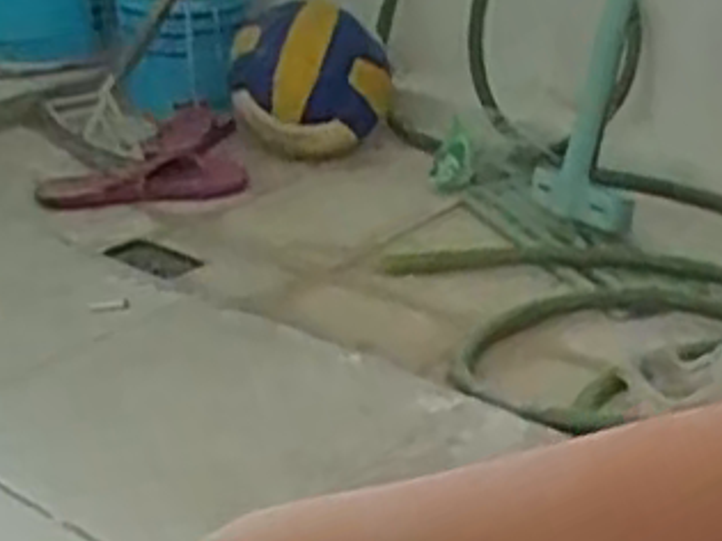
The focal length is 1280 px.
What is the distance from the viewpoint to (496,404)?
3.220 ft

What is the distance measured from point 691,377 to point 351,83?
596mm

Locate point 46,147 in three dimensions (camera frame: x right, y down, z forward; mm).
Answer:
(-383, -151, 1606)

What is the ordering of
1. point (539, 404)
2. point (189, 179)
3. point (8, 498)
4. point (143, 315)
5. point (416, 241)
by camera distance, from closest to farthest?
point (8, 498), point (539, 404), point (143, 315), point (416, 241), point (189, 179)

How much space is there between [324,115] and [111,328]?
0.453m

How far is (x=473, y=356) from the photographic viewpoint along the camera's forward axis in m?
1.088

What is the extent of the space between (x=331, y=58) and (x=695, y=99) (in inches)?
17.11

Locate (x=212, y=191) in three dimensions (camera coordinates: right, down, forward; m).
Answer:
(-0.169, -0.090, 1.474)

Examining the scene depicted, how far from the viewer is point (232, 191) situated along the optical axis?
4.856ft

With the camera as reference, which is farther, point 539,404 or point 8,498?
point 539,404

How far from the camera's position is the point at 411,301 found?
1.226 m

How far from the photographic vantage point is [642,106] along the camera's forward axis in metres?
1.442

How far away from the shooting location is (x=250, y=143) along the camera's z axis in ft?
4.947

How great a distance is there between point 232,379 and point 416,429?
157 mm

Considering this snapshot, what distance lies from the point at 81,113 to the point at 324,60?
36.8cm

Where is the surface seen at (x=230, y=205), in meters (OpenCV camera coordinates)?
(-0.147, -0.074, 1.461)

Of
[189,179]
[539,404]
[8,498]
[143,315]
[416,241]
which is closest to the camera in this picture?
[8,498]

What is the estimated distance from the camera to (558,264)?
49.10 inches

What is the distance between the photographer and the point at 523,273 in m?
1.240

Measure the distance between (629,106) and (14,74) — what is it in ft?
2.838

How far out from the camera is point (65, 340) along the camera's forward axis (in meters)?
1.103

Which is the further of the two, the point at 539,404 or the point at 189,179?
the point at 189,179
